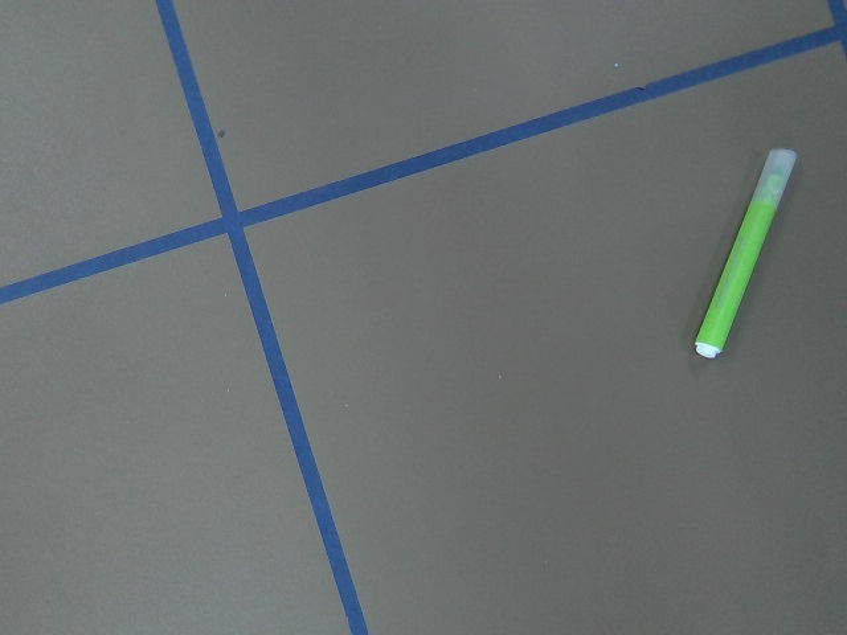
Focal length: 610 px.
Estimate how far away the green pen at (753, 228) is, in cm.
37.1
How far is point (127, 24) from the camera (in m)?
0.384
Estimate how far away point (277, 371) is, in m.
0.381
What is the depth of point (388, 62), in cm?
38.3
